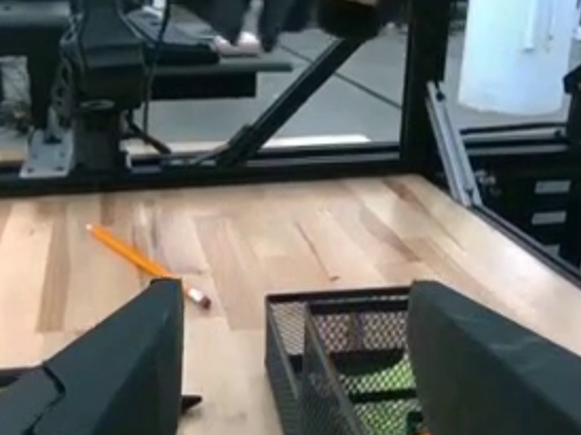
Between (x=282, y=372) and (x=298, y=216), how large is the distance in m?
0.286

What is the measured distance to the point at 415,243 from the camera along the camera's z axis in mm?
600

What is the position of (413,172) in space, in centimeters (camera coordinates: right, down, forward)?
(13.6, -5.2, 78.2)

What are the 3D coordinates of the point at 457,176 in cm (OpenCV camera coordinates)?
(17.0, -4.3, 71.7)

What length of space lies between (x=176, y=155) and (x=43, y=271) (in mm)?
250

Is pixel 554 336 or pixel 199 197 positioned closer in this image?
pixel 554 336

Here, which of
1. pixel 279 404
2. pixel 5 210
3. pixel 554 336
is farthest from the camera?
pixel 5 210

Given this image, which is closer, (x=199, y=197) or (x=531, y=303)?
(x=531, y=303)

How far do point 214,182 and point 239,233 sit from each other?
12.9 centimetres

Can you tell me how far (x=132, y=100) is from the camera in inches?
26.46

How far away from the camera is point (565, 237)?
860mm

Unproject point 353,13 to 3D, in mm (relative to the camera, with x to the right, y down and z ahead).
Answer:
(37, -120, 402)

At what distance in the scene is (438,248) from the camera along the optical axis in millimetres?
593

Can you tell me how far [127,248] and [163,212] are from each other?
0.095 meters

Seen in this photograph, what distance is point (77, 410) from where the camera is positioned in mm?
64

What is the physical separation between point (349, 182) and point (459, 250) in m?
0.181

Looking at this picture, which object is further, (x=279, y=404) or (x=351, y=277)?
(x=351, y=277)

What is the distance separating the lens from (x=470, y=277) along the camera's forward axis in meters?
0.544

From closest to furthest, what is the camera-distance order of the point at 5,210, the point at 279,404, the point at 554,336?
the point at 279,404, the point at 554,336, the point at 5,210

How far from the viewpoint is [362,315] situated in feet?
1.371

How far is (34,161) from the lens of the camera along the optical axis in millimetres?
678

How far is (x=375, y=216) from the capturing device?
65.3 cm

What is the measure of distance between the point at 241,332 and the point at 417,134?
40.1 cm
